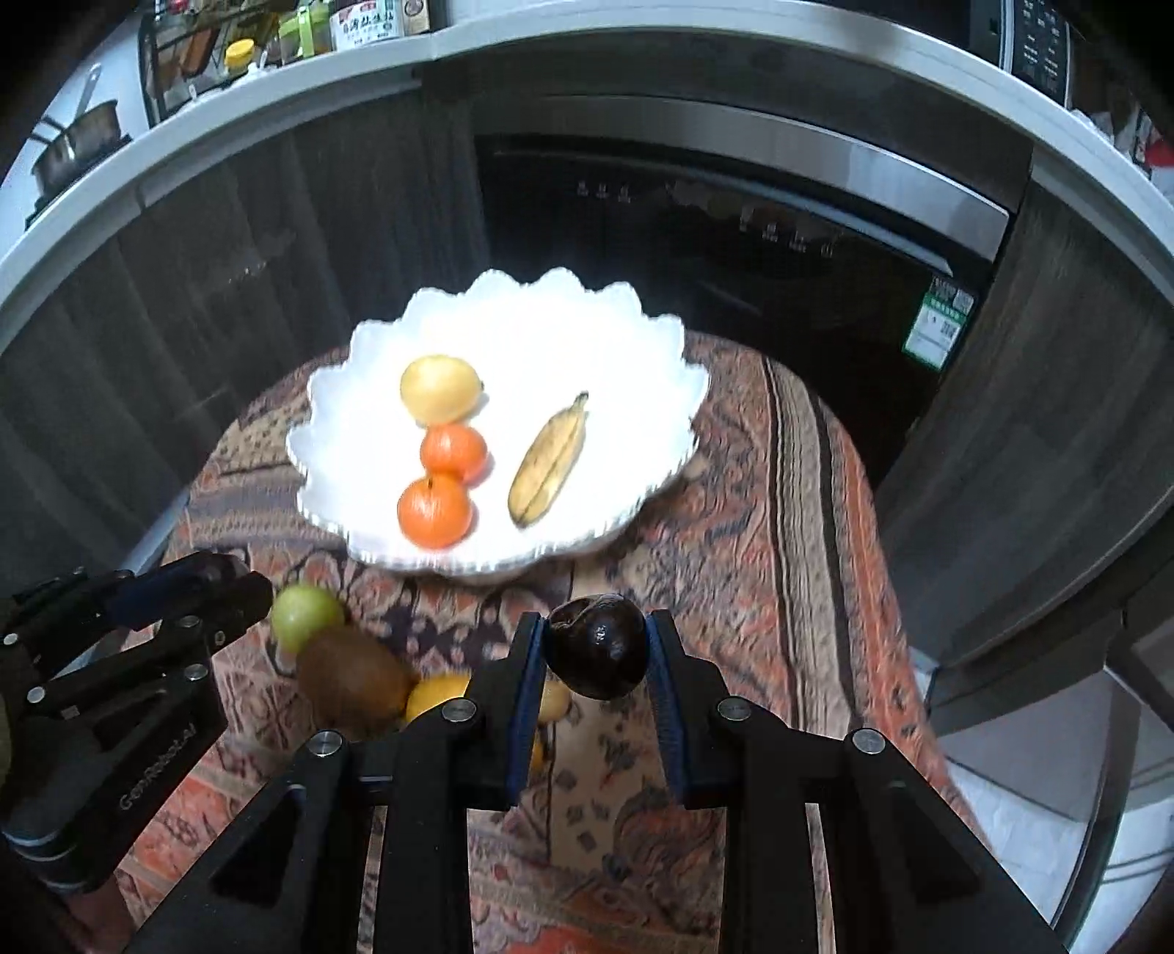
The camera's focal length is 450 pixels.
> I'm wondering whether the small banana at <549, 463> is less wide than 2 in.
yes
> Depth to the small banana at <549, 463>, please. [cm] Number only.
27.8
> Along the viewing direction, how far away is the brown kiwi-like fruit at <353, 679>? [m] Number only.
0.187
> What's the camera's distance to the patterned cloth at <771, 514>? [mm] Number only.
287
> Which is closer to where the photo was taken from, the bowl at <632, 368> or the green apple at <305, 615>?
green apple
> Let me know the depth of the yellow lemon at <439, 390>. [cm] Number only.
30.1
